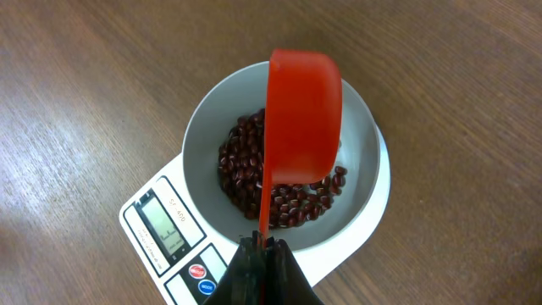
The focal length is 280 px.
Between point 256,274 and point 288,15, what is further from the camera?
point 288,15

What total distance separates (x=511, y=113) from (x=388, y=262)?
0.165 m

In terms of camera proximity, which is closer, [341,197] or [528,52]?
[341,197]

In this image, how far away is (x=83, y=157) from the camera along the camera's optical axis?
0.287 metres

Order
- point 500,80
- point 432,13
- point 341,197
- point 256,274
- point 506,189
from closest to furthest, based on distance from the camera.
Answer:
point 256,274
point 341,197
point 506,189
point 500,80
point 432,13

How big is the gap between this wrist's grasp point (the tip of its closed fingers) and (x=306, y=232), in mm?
90

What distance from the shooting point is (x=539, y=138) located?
0.223 m

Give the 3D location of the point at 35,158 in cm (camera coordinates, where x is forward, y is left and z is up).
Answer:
(29.6, 25.4, -0.7)

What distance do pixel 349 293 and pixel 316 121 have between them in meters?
0.174

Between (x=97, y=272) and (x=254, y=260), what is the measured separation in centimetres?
25.1

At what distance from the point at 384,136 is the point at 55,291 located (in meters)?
0.336

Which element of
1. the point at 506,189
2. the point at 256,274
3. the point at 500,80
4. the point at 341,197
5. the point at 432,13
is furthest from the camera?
the point at 432,13

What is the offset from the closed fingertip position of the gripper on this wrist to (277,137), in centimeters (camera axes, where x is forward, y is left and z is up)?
(0.8, -0.3, 4.0)

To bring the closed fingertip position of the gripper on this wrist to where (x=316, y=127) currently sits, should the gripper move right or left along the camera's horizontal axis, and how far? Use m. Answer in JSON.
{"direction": "right", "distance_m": 0.018}

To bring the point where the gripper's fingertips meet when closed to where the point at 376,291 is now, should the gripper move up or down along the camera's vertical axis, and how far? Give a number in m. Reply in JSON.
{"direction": "down", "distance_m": 0.075}

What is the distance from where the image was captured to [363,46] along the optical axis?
0.268 meters

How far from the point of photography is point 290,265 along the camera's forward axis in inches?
2.81

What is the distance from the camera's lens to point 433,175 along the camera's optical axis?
229mm

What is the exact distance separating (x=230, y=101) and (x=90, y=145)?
18.9 cm

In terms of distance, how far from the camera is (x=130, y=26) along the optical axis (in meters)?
0.320

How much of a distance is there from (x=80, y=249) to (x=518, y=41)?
451 millimetres

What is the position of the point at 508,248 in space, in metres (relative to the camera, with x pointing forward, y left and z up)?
(0.208, -0.183, -0.073)

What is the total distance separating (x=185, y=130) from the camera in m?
0.275

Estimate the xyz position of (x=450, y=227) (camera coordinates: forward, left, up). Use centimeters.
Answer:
(21.7, -14.5, -6.0)

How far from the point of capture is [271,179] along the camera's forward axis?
0.354 ft

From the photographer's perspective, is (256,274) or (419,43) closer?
(256,274)

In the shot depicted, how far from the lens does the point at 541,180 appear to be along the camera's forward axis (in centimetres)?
21.6
